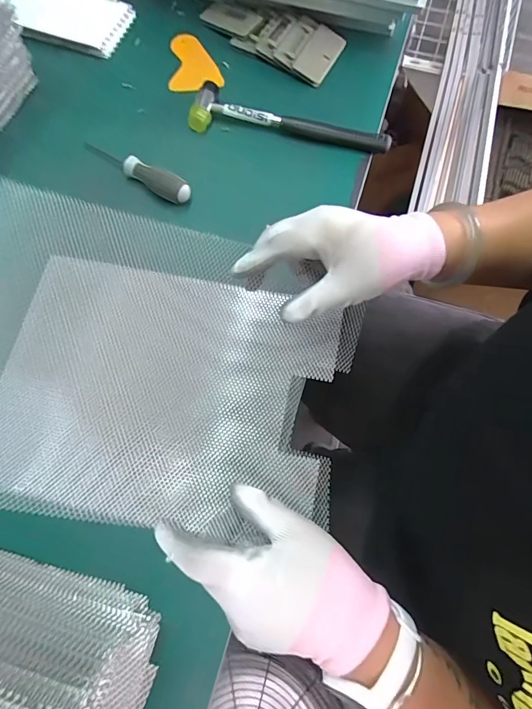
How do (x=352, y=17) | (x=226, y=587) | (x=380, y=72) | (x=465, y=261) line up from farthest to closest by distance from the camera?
(x=380, y=72) → (x=352, y=17) → (x=465, y=261) → (x=226, y=587)

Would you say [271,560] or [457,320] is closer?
[271,560]

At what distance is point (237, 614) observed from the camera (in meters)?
0.25

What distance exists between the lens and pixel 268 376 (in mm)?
403

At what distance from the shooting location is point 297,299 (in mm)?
331

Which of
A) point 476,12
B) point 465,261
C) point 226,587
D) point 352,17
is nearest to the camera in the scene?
point 226,587

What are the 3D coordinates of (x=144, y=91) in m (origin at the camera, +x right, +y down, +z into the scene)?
(-0.156, -0.339, 0.512)

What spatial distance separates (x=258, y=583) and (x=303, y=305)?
20.5 cm

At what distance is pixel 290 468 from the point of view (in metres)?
0.37

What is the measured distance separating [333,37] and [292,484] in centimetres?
57.1

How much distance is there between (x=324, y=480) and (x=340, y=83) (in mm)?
527

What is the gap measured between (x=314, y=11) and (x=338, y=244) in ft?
1.35

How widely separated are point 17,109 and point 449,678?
2.392ft

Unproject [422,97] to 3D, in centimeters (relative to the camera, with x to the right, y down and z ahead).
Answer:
(42.5, -69.9, 108.0)

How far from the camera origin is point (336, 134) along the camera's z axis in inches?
18.81

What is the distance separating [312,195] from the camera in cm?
56.0

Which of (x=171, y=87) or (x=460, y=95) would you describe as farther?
(x=460, y=95)

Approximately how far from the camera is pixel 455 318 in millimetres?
550

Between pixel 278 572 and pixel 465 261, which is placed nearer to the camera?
pixel 278 572

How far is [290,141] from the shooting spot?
494 millimetres

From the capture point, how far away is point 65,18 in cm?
55.2

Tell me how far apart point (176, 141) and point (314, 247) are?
12.80 inches

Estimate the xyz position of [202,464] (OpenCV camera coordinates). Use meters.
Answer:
(-0.061, 0.106, 0.383)
